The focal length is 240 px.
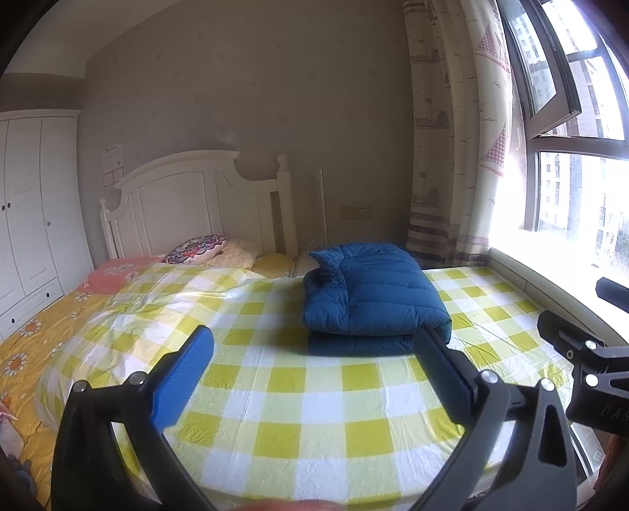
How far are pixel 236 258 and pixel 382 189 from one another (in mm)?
858

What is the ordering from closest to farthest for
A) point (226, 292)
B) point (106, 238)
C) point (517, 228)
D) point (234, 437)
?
point (234, 437) → point (226, 292) → point (517, 228) → point (106, 238)

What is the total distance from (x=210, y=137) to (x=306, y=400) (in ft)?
4.644

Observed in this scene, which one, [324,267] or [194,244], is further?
[194,244]

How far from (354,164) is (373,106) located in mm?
363

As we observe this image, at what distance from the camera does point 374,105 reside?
111.2 centimetres

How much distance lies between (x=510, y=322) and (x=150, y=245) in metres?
1.853

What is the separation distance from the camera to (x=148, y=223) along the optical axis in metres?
1.341

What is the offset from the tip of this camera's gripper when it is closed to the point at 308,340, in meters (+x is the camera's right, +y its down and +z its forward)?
(-0.009, 0.117, 0.306)

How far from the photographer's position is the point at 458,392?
0.063m

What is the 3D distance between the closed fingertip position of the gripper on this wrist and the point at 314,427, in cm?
22.3

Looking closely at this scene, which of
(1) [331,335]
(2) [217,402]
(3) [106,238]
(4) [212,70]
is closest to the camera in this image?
(2) [217,402]

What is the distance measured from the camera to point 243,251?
121.7 cm

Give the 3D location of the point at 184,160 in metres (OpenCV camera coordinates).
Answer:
(-0.751, -0.577, 1.194)

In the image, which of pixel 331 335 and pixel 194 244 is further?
pixel 194 244

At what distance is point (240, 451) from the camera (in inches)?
8.79

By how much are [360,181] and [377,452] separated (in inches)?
49.38

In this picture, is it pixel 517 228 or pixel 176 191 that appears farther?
pixel 176 191

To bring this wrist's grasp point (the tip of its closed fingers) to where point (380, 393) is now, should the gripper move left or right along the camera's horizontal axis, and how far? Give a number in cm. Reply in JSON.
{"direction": "right", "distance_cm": 9.7}

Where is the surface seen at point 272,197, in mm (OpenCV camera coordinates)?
(-218, -337, 1271)

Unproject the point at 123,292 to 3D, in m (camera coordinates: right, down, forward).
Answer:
(-0.561, 0.096, 0.553)

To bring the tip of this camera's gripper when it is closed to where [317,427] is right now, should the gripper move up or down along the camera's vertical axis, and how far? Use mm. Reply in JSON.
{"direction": "down", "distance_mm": 182}

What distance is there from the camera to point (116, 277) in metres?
1.052

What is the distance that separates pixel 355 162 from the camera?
48.60 inches

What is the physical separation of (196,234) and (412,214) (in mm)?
1211

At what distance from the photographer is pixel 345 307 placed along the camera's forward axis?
0.374m

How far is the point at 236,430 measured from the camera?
25.5 cm
